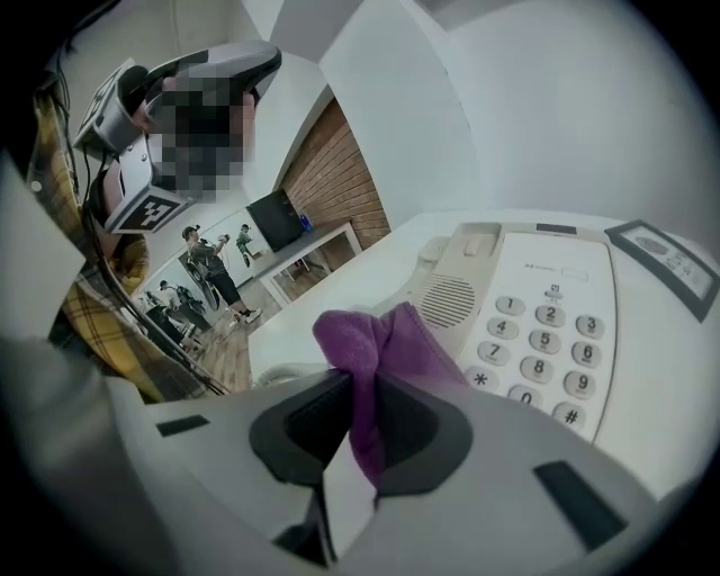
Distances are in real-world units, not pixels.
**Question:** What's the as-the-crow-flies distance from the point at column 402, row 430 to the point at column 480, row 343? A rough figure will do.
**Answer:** 73 mm.

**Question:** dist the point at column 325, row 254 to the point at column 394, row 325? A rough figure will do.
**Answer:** 2246 mm.

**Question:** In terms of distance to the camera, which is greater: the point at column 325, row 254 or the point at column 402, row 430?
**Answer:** The point at column 325, row 254.

